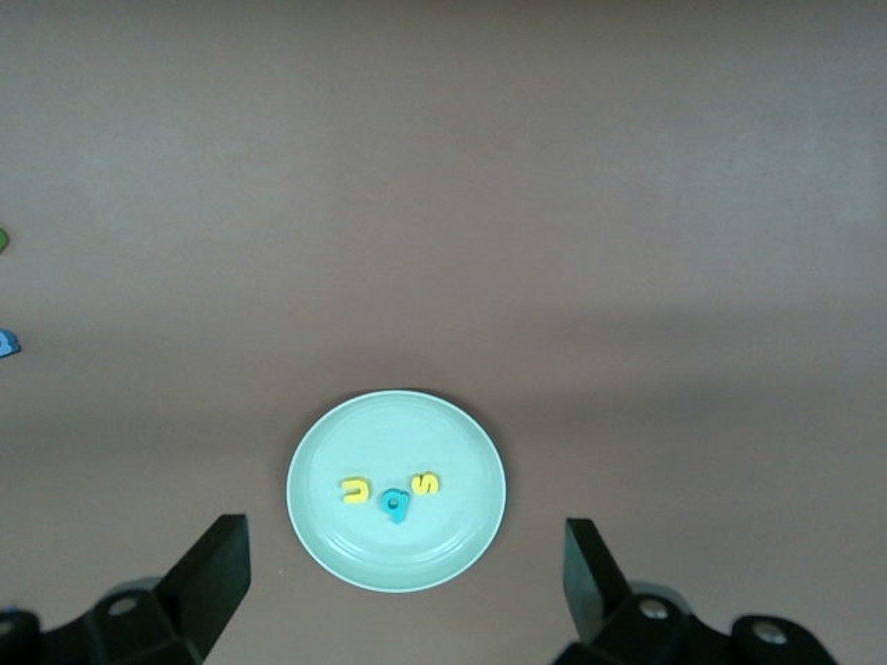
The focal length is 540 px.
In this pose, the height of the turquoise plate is 20 mm.
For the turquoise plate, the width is 199 mm.
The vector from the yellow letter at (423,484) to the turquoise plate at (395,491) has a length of 27 mm.
